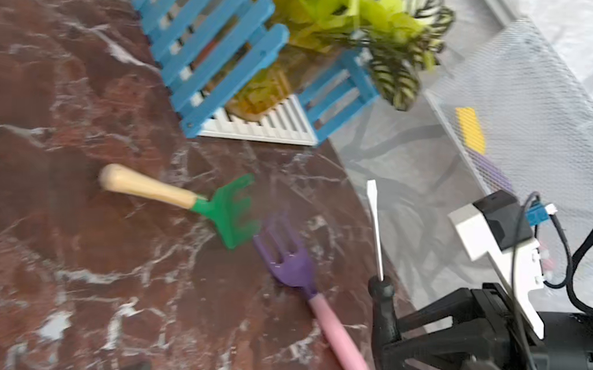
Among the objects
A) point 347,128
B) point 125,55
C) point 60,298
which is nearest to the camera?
point 60,298

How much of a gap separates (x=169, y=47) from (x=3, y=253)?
29.4 cm

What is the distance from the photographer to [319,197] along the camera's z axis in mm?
637

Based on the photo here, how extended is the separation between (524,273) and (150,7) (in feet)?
1.62

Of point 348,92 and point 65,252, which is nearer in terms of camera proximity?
point 65,252

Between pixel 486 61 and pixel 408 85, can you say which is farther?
pixel 486 61

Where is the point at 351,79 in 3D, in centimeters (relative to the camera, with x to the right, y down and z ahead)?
(9.5, -16.9, 65.4)

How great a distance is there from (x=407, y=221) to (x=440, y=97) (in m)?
0.24

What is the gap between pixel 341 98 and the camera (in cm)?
69.4

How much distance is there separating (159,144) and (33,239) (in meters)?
0.16

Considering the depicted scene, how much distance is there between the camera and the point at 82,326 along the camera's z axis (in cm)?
28.3

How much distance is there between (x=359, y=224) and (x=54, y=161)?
49.1 cm

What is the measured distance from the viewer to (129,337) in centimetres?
30.2

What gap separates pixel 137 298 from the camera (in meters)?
0.32

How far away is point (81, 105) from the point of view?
1.220ft

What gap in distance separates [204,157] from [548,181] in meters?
0.54

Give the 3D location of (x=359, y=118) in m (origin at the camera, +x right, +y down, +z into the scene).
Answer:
(0.138, -0.137, 0.833)

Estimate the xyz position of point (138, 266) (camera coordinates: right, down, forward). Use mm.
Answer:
(-133, 64, 337)

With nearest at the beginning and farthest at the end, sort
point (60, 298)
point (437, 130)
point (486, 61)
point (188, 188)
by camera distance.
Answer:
point (60, 298), point (188, 188), point (486, 61), point (437, 130)

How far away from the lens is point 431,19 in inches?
17.32

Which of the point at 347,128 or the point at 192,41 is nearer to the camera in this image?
the point at 192,41

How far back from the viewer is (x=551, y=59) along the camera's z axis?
0.59 meters

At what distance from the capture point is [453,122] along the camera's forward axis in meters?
0.62
